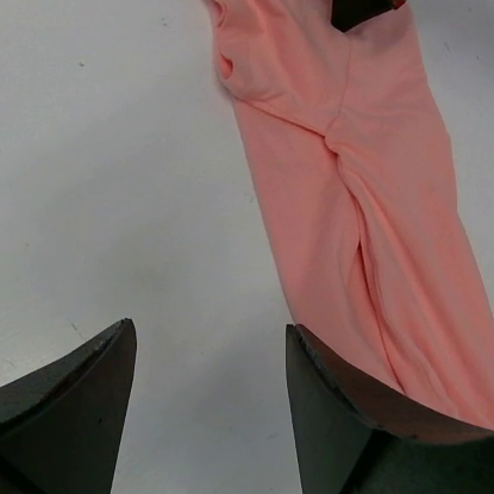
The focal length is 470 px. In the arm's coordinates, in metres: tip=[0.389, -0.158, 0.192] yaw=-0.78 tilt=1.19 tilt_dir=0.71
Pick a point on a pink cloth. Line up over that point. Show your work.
Pink cloth: pixel (343, 130)
Spot straight below the gripper: (165, 378)
Error right in the image: about 0.136 m
Error up in the image: about 0.208 m
Image right, in the arm's axes = (cos(yaw), sin(yaw)) = (cos(-0.78), sin(-0.78)) = (0.711, -0.703)
Image up, in the arm's axes = (-sin(yaw), cos(yaw)) = (0.703, 0.711)
Move = error right * image right + error up * image up = 0.136 * (0.711, -0.703) + 0.208 * (0.703, 0.711) = (0.243, 0.052) m
Target = tip + move = (0.389, -0.158) + (0.243, 0.052) = (0.632, -0.106) m
Distance to move = sqrt(0.243^2 + 0.052^2) = 0.249 m
Lined up to begin with (within 0.02 m)? 0.249 >= 0.02, so no
